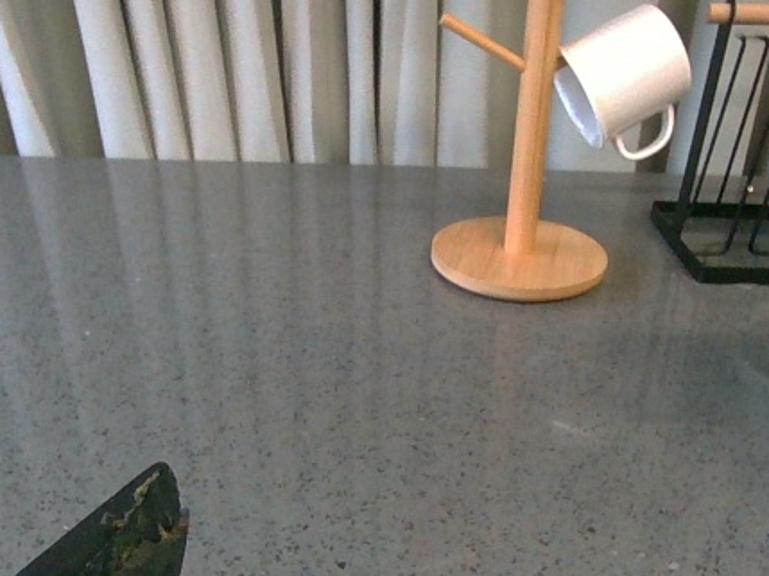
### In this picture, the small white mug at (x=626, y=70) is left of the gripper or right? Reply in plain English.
That's right.

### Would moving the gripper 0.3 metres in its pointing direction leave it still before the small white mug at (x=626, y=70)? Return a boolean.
true

